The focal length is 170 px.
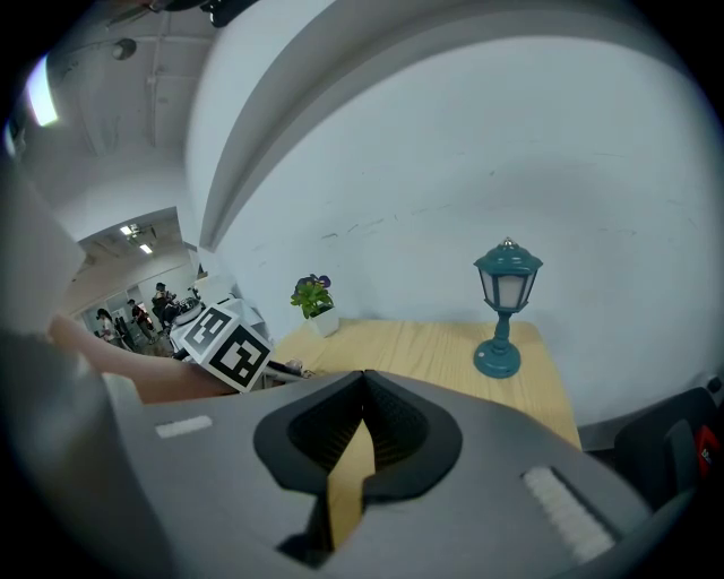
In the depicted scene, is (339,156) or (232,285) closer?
(339,156)

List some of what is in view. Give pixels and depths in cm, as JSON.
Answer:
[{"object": "teal lamp", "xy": [508, 284], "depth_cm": 15.2}]

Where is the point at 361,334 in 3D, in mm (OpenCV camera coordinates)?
(-7, 115, 398)

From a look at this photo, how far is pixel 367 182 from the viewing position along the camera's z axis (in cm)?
37.6

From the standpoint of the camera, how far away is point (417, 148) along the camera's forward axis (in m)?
0.284

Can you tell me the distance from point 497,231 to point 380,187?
26.5 centimetres

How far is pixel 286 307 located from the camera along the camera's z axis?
88.8 cm

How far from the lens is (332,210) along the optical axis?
46.8cm

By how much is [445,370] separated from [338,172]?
1.661 feet

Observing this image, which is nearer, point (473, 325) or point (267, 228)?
point (473, 325)

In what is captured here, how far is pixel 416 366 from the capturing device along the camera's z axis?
0.856 ft

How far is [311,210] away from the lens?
513mm

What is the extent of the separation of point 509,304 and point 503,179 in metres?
0.234

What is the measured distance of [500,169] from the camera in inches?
8.62

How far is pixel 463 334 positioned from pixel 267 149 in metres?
0.893

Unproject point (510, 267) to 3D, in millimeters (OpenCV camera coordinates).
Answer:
(151, -19, 145)

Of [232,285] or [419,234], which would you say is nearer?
[419,234]

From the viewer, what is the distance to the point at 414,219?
35.1 cm
